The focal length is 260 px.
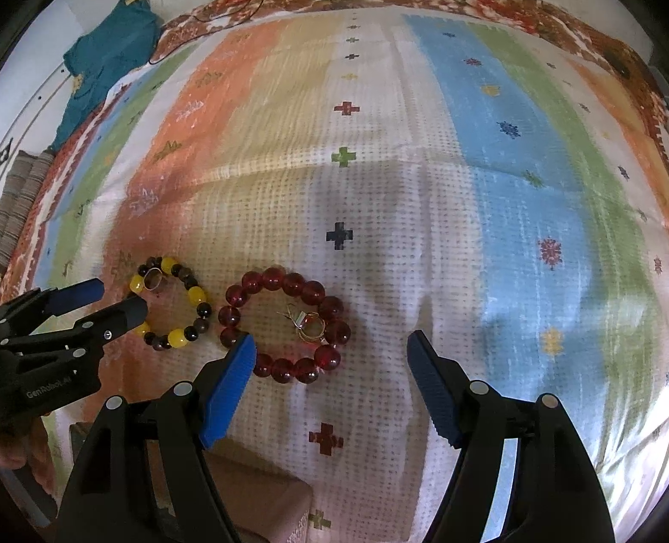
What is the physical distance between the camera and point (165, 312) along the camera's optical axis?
158mm

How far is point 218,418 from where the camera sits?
0.228 feet

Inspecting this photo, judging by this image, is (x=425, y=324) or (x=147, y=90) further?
(x=147, y=90)

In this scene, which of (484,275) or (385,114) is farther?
(385,114)

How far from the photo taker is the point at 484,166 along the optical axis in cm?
15.2

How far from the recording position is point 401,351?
0.128 metres

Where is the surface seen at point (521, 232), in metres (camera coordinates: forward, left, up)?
(0.136, -0.120, 0.025)

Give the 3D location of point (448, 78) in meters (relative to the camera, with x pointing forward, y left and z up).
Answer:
(0.190, -0.114, 0.193)

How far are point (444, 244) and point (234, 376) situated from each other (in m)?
0.126

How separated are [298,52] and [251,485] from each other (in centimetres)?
41.4

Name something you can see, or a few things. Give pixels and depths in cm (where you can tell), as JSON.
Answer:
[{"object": "red bead bracelet", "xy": [285, 324]}, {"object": "gold earrings", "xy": [309, 326], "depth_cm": 14.0}]

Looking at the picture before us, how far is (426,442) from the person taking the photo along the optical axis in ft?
0.353

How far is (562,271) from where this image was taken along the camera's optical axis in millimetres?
125

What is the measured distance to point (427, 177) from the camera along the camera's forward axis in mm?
153

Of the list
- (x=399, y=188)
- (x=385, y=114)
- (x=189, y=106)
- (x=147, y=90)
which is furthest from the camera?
(x=147, y=90)

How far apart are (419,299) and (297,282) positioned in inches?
2.63

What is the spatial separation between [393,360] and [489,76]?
305 mm

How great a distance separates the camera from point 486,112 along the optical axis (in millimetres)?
171
